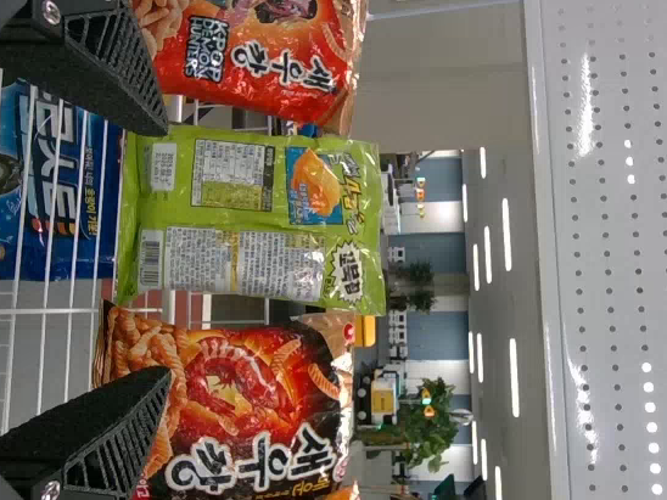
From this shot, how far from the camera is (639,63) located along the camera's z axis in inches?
16.01

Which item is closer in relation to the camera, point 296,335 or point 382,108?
point 296,335

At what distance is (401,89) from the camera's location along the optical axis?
1809 millimetres

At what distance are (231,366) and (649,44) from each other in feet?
1.471

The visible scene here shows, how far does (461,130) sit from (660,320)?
74.35 inches

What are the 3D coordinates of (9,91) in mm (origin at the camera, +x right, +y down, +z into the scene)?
(-251, -123, 380)

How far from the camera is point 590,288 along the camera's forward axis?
39.3 cm

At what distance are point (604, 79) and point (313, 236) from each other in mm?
292

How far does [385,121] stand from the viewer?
80.85 inches

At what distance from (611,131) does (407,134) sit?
1837 millimetres

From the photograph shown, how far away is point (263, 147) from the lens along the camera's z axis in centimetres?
40.2

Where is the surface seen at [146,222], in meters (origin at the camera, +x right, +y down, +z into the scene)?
(-0.147, -0.022, 0.386)

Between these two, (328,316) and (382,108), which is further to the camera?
(382,108)

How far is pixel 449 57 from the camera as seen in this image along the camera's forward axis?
1.665 m

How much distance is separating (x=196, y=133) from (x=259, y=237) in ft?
0.328

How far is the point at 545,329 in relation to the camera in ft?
1.295

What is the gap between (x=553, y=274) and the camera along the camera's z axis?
399mm

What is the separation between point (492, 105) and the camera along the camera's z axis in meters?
1.918

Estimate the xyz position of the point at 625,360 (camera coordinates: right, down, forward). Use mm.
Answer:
(240, 92, 381)

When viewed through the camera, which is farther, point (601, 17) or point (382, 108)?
point (382, 108)

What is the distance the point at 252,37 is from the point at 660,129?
36.0cm
